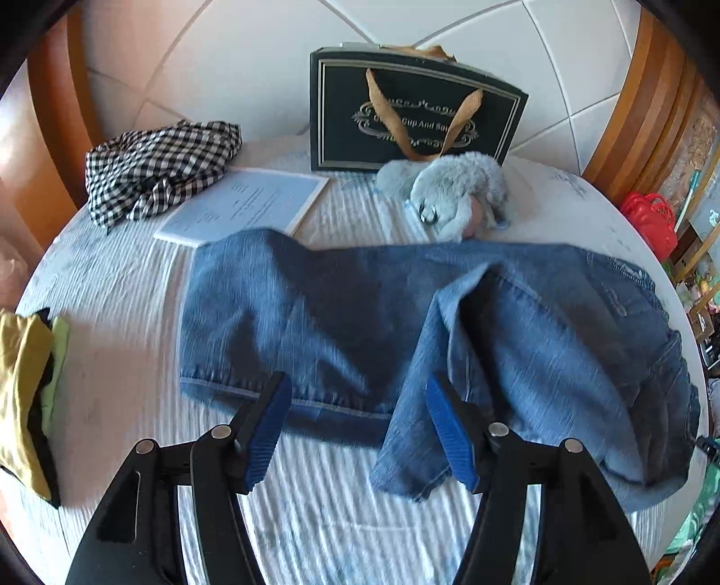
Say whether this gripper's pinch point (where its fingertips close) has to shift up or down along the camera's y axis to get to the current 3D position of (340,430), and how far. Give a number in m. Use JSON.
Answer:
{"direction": "down", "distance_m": 0.053}

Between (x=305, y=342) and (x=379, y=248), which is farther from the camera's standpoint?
(x=379, y=248)

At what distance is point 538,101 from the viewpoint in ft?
1.637

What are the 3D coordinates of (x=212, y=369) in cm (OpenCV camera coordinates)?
(-10.7, 4.7, 18.1)

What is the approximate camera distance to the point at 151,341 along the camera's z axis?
0.212 metres

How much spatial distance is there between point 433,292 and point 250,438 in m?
0.221

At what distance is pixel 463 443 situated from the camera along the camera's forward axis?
0.071 meters

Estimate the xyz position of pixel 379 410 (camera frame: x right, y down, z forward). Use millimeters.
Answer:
(16, 77, 193)

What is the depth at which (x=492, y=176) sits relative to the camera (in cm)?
27.2

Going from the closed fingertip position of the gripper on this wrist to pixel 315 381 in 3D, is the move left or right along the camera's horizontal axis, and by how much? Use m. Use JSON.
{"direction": "left", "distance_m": 0.030}

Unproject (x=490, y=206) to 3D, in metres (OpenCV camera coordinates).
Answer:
(0.162, -0.122, 0.296)

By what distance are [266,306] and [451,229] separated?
20.8 cm

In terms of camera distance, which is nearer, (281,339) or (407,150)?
(281,339)

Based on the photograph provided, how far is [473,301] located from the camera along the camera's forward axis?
0.175m

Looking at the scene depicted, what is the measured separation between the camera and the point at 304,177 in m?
0.351

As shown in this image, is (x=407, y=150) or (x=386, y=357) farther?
(x=407, y=150)

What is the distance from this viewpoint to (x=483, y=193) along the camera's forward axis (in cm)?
28.0

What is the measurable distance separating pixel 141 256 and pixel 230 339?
0.675ft

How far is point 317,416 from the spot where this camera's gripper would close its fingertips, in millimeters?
72

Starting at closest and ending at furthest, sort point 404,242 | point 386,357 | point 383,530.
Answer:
point 383,530 < point 386,357 < point 404,242

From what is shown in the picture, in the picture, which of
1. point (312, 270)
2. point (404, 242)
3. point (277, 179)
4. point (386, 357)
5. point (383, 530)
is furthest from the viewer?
point (277, 179)

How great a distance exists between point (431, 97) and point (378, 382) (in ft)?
1.071

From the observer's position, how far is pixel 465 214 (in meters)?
0.271

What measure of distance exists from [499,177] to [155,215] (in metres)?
0.458

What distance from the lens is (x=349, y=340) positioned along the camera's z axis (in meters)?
0.218

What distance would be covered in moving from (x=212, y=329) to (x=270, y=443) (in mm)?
151

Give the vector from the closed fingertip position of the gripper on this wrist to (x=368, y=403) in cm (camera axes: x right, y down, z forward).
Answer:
(0.8, 3.7, 6.3)
